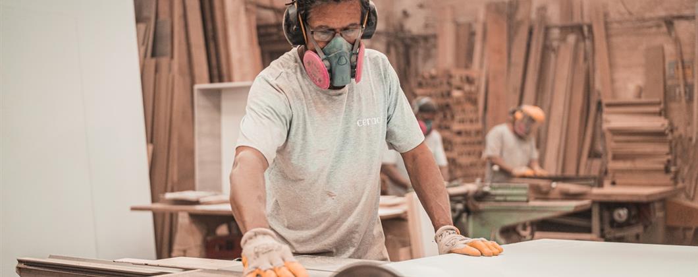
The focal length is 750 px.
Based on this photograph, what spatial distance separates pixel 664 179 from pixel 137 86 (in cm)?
453

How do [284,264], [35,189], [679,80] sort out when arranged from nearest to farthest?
1. [284,264]
2. [35,189]
3. [679,80]

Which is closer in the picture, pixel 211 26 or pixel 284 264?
pixel 284 264

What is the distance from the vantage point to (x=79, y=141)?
3.88 meters

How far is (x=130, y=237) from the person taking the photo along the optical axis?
4289 mm

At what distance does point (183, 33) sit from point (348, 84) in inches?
161

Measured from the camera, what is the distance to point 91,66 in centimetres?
397

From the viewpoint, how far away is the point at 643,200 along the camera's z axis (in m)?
5.71

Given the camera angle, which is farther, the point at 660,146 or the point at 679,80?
the point at 679,80

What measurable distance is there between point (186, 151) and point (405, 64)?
461 cm

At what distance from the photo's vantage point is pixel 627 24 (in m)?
8.42

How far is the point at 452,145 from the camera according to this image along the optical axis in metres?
8.39

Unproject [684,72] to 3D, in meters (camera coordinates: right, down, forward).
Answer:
(3.57, -0.70, 7.94)

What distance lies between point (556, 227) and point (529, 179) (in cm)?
43

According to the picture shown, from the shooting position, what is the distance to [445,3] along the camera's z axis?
31.7ft

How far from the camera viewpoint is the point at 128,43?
4254 mm

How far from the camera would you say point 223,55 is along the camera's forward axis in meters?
6.04

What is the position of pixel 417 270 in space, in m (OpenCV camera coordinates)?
(0.16, 0.30, 1.69)

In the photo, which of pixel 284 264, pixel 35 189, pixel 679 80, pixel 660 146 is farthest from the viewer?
pixel 679 80

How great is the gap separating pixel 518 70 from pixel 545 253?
7.02 metres

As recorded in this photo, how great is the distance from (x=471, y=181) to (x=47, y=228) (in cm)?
572

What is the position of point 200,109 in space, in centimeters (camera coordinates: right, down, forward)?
(-107, -21, 539)

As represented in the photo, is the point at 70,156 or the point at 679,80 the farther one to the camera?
the point at 679,80
